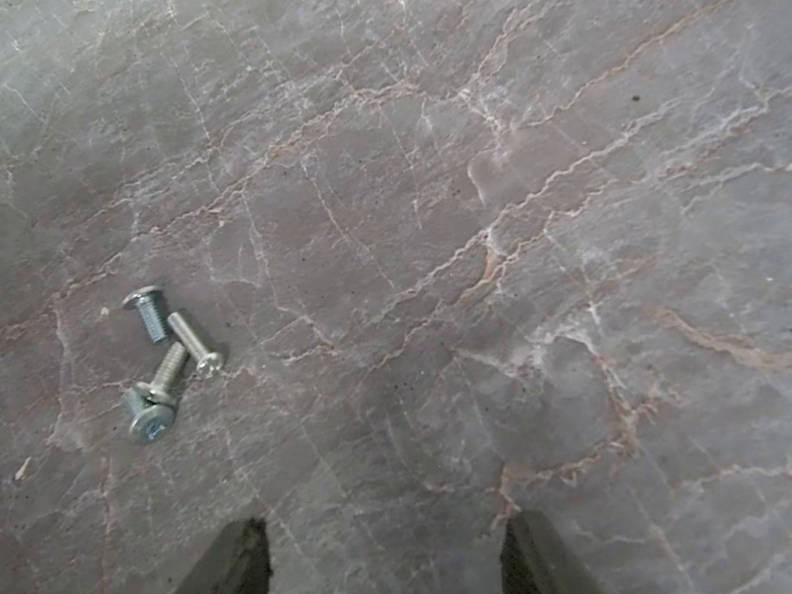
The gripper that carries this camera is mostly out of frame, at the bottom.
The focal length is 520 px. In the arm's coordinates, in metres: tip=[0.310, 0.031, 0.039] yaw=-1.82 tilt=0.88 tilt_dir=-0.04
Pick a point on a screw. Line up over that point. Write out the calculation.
Screw: pixel (185, 330)
Going straight down, the gripper lands at: (418, 545)
Gap right in the image ≈ -0.069 m
Gap up in the image ≈ 0.052 m
Image right, in the arm's axes = (cos(yaw), sin(yaw)) = (cos(-1.82), sin(-1.82)) = (-0.247, -0.969)
Image up, in the arm's axes = (-sin(yaw), cos(yaw)) = (0.969, -0.247)
Move = gap right × image right + gap up × image up = -0.069 × (-0.247, -0.969) + 0.052 × (0.969, -0.247) = (0.067, 0.054) m
New position = tip + move = (0.310, 0.031) + (0.067, 0.054) = (0.377, 0.085) m
Length of the move = √(0.067² + 0.054²) = 0.086 m
Lined up to begin with (within 0.02 m)? 0.086 ≥ 0.02, so no
